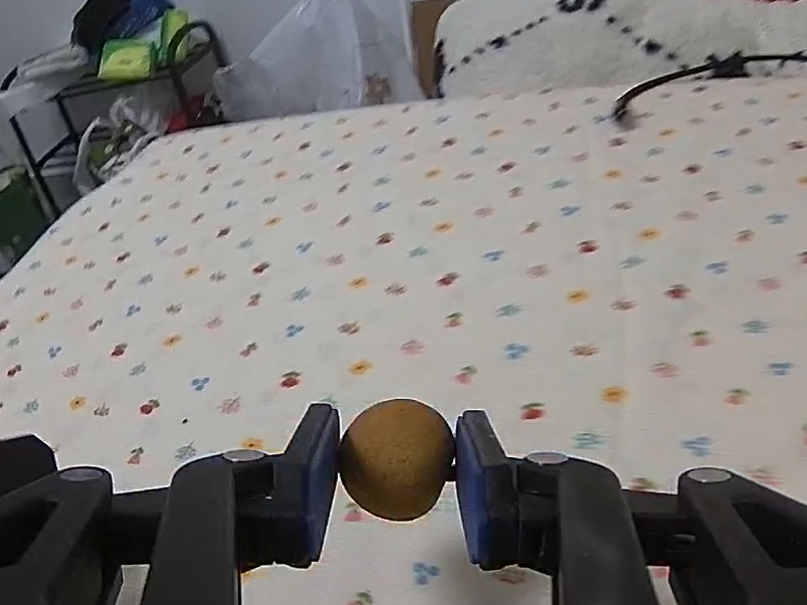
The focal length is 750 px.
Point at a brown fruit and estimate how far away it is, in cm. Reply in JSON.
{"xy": [394, 458], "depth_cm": 12.2}
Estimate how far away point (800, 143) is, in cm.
31.7
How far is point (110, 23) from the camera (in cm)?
169.4
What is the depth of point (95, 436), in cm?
26.0
